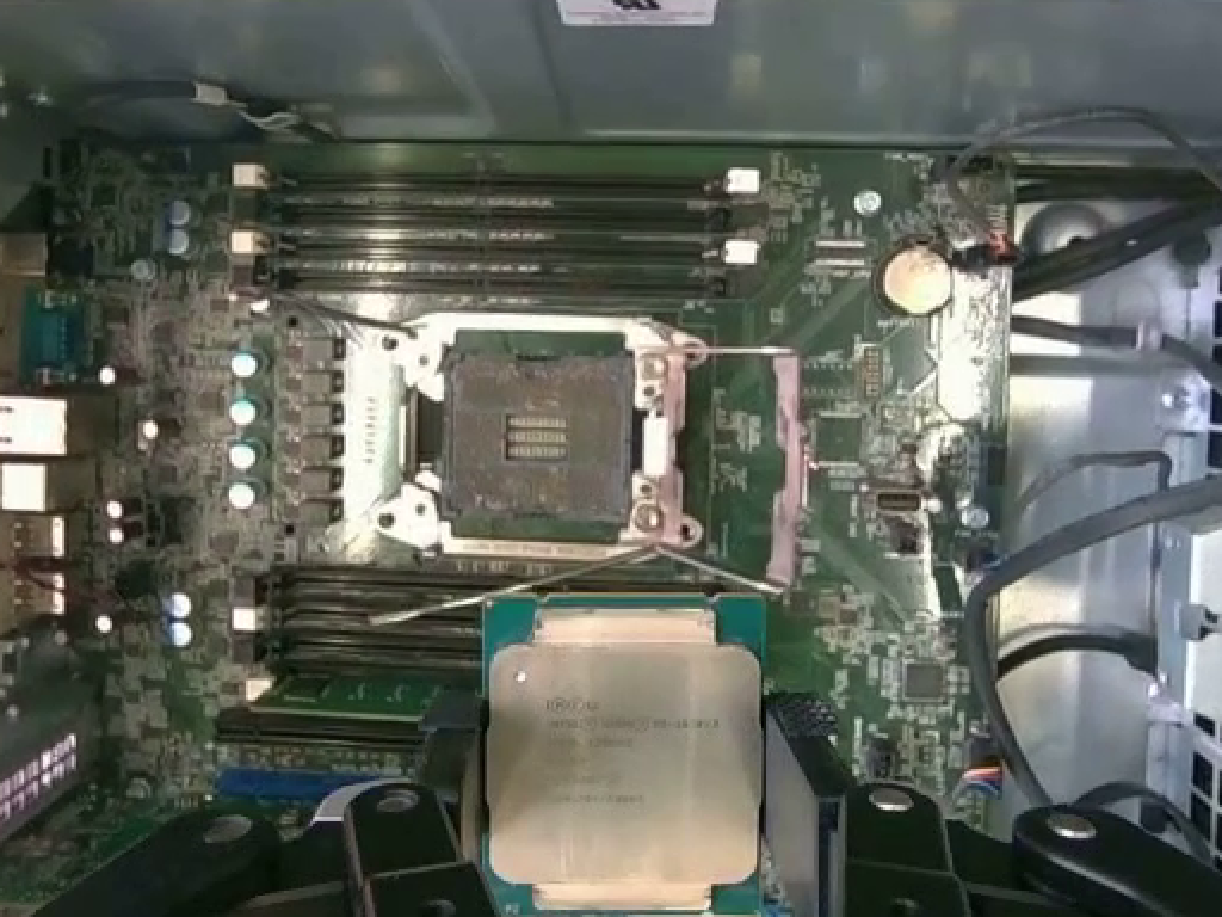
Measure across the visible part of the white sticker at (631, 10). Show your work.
True span ≈ 3.0 cm
Edge pixels: (559, 10), (714, 10)
Apparent span = 714 - 559 = 155 px
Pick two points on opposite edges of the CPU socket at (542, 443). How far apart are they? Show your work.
True span ≈ 7.6 cm
Edge pixels: (537, 557), (548, 317)
Apparent span = √((548 - 537)² + (557 - 317)²) = 240 px
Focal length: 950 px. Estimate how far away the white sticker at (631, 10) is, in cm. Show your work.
Depth = focal length · true span / apparent span = 950 · 3.0 / 155 = 18.4 cm
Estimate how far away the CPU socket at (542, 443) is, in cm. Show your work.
Depth = focal length · true span / apparent span = 950 · 7.6 / 240 = 30.1 cm
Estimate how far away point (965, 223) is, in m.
0.289
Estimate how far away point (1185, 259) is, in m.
0.298
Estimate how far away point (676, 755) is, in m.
0.143
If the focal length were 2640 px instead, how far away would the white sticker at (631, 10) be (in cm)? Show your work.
Depth = focal length · true span / apparent span = 2640 · 3.0 / 155 = 51.1 cm
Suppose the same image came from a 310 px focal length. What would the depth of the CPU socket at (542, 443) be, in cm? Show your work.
Depth = focal length · true span / apparent span = 310 · 7.6 / 240 = 9.8 cm
